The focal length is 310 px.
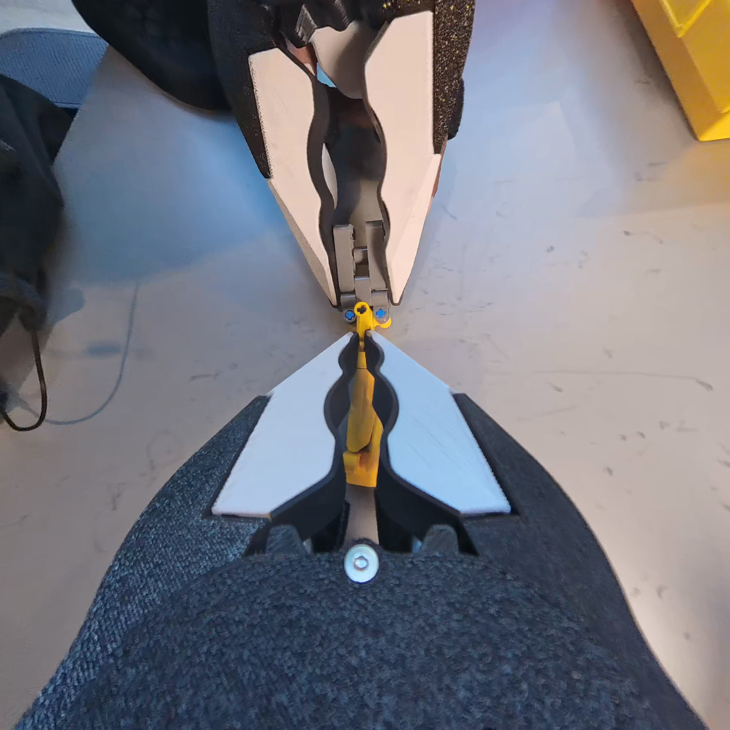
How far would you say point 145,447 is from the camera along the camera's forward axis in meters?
0.157

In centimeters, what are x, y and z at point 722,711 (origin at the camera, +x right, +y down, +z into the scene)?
(15.8, 15.3, 13.5)

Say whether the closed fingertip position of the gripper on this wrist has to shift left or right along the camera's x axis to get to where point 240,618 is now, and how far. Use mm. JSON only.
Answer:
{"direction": "left", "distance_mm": 18}

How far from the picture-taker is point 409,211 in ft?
0.427

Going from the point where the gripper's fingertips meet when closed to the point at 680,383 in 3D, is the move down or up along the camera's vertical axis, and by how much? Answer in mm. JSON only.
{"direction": "down", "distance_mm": 25}

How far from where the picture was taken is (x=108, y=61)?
21.4 cm

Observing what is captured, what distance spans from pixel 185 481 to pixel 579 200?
25.3cm

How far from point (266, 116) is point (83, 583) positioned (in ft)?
0.731

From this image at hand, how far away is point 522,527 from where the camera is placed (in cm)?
6.1

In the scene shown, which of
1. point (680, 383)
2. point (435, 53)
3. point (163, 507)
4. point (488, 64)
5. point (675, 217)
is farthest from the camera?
point (488, 64)

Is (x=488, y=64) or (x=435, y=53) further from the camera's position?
(x=488, y=64)

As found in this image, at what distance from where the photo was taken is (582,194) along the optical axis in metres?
0.196

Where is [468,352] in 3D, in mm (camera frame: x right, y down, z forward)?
(58, -7, 171)

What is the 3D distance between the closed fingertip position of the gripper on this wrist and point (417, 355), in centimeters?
3.6

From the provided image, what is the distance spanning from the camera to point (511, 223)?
191mm

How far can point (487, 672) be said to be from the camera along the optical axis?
4.1 cm

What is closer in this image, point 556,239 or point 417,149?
point 417,149

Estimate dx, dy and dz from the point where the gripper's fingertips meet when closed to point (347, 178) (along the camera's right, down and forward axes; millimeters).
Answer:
(-11, -105, 44)

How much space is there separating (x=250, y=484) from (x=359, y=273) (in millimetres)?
119

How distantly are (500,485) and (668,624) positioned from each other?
6.42 inches

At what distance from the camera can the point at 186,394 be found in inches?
6.44

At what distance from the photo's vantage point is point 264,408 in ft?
0.295

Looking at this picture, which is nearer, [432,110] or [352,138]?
[432,110]

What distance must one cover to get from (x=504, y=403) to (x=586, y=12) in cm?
31.1

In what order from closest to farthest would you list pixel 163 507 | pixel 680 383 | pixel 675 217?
pixel 163 507 < pixel 680 383 < pixel 675 217

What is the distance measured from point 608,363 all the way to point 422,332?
105 mm

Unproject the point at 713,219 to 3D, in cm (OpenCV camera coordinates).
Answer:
(22.0, -9.2, 19.3)
